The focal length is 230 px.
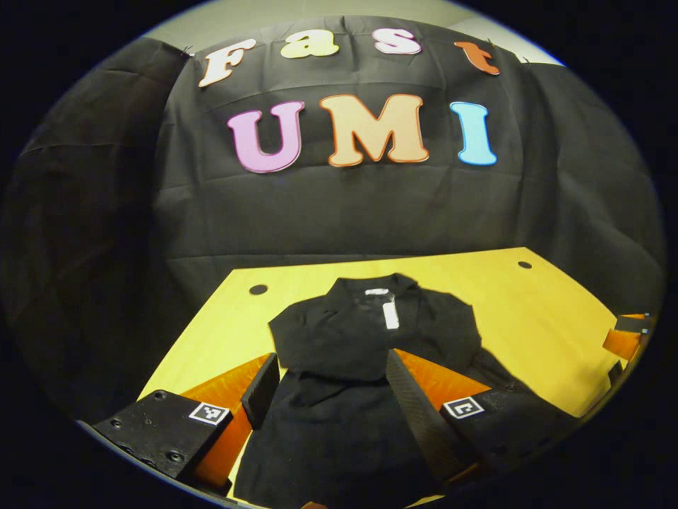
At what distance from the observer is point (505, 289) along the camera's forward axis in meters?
0.45

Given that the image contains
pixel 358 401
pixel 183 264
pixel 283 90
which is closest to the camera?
pixel 358 401

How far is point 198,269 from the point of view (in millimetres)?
850

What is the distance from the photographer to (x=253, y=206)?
752 mm

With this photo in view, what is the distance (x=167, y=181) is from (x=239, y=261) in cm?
53.9

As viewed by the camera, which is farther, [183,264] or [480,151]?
[183,264]

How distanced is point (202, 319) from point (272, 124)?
0.72 meters

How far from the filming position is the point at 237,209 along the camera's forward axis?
0.76m

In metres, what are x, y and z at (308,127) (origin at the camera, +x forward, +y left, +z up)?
(0.615, 0.095, 0.471)

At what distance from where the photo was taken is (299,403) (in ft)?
0.71

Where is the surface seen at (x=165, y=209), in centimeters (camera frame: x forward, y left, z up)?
(72.5, 73.8, 22.3)

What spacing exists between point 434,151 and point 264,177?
58.2 cm

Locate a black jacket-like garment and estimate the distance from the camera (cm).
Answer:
(363, 339), 34.3 cm

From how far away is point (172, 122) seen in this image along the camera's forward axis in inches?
23.72

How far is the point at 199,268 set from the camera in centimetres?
84.8

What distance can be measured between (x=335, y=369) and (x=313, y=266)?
16.83 inches

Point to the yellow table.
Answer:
[533,311]

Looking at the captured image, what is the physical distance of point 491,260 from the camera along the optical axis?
23.73 inches

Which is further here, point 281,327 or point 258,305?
point 258,305
